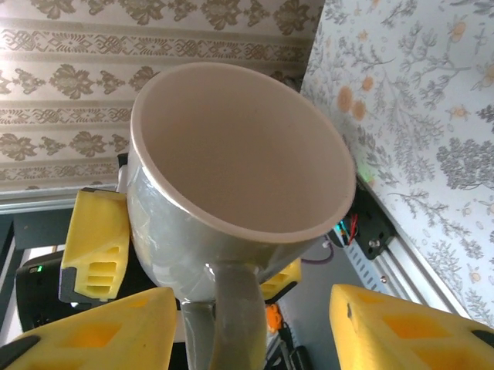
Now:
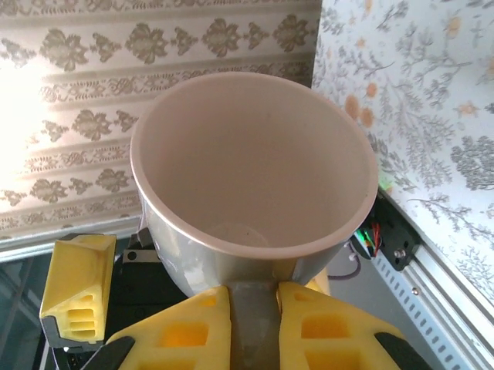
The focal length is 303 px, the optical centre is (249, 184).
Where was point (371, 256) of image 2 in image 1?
[345, 244]
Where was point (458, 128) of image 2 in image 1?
[447, 129]
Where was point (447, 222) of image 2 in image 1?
[423, 217]
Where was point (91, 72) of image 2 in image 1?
[77, 24]
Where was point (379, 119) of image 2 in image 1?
[371, 113]
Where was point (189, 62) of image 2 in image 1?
[185, 30]
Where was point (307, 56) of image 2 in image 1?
[304, 43]
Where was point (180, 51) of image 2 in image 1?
[176, 16]
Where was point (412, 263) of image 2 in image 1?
[384, 253]
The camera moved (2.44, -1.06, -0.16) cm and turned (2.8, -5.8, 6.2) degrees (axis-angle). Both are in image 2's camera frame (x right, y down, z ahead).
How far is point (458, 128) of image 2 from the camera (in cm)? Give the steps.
In image 1: (447, 129)
Lens distortion: small
Corrected for the turn = (447, 129) rotated by (-2.8, 5.8, -6.2) degrees = (485, 117)
Parallax in x = 485 − 458 = 27 px
Pixels from centre = 485 − 249 = 236 px
Depth = (focal length × move right − pixels from centre × move ahead) / parallax = (303 × 2.44 − 236 × (-0.16)) / 27 = (739.32 − (-37.76)) / 27 = 777.08 / 27 = 28.8 cm
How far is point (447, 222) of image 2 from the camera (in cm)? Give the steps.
In image 1: (423, 217)
Lens distortion: small
Corrected for the turn = (423, 217) rotated by (-2.8, 5.8, -6.2) degrees = (471, 213)
Parallax in x = 471 − 447 = 24 px
Pixels from centre = 471 − 249 = 222 px
Depth = (focal length × move right − pixels from centre × move ahead) / parallax = (303 × 2.44 − 222 × (-0.16)) / 24 = (739.32 − (-35.52)) / 24 = 774.84 / 24 = 32.3 cm
